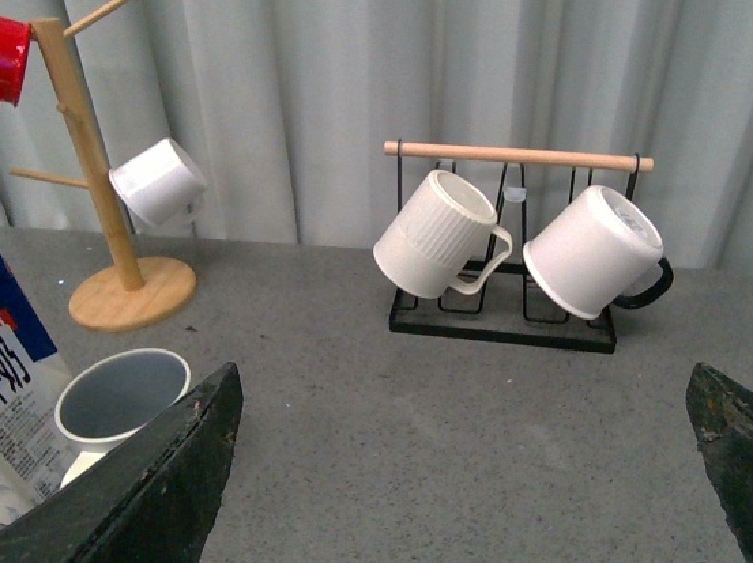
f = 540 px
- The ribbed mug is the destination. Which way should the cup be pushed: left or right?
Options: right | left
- right
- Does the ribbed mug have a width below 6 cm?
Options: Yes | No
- No
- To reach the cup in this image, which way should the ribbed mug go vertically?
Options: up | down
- down
